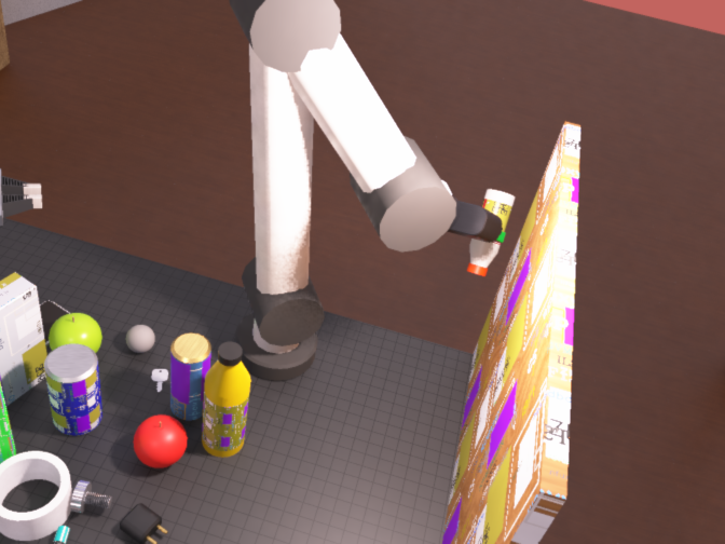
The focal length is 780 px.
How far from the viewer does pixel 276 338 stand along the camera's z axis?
44.48 inches

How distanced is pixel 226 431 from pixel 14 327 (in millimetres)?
308

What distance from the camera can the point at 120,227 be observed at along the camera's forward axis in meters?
2.69

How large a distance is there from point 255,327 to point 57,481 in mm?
348

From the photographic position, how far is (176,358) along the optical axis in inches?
40.18

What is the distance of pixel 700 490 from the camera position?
2.28 meters

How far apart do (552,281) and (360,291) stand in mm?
1882

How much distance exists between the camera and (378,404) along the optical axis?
1.19 m

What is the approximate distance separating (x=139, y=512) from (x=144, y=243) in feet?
5.86

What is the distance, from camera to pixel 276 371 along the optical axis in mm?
1169

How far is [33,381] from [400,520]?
551mm

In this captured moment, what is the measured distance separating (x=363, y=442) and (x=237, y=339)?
0.25 m

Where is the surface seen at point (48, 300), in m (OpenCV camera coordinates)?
(-0.500, 0.046, 1.226)

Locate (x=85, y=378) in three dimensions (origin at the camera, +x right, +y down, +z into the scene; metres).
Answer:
(-0.354, 0.136, 0.987)

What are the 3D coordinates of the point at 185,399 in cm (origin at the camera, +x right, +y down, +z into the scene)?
(-24.5, 17.7, 107.0)

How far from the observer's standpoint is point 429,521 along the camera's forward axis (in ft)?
3.46

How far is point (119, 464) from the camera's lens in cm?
103.7

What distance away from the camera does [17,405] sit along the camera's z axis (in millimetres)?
1076
